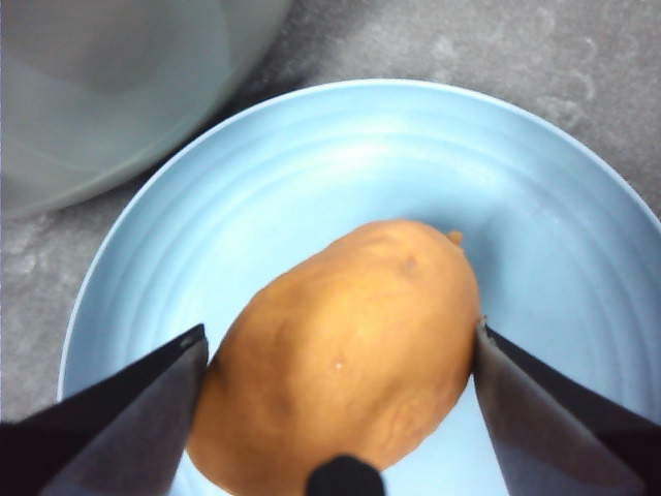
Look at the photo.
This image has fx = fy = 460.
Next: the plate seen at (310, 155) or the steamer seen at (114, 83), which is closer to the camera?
steamer
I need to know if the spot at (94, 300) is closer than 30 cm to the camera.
Yes
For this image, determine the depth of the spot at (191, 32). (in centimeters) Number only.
13.7
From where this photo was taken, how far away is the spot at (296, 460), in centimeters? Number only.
9.7
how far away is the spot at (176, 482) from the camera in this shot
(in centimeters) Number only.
16.2
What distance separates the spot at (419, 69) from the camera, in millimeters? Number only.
185
